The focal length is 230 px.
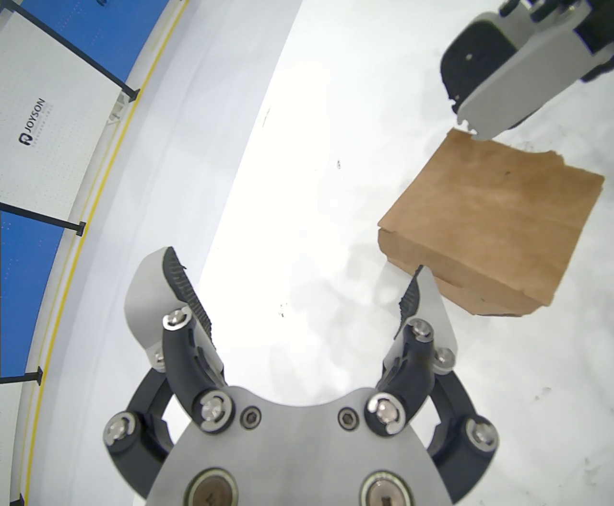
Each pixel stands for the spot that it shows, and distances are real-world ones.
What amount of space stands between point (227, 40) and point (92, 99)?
4.469ft

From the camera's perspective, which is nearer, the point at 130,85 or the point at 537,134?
the point at 537,134

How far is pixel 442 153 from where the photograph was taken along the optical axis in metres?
0.131

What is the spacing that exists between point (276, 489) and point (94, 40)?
3.173 metres

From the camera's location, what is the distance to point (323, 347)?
0.721 ft

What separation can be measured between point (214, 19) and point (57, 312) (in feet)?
9.594

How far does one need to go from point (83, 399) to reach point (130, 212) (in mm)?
1409

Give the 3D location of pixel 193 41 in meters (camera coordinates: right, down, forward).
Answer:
(-0.929, -1.915, 1.887)

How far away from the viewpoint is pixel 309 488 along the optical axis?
0.161ft

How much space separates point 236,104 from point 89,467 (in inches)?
102.92

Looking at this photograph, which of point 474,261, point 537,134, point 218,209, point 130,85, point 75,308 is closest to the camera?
point 474,261

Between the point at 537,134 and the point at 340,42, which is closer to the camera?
the point at 537,134

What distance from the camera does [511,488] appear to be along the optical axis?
138 millimetres

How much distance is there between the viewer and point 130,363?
4.513ft

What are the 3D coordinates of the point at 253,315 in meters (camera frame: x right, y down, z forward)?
(-0.051, 0.064, 0.260)

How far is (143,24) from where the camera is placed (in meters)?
2.045

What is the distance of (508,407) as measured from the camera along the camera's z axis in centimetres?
15.3

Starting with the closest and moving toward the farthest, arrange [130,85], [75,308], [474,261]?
[474,261] < [75,308] < [130,85]

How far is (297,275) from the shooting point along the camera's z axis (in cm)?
24.9

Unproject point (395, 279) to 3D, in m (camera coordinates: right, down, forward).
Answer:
(0.087, 0.018, 0.206)

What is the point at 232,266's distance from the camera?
0.289 metres

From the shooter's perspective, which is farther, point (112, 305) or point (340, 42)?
point (112, 305)

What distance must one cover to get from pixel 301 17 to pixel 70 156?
2.613m
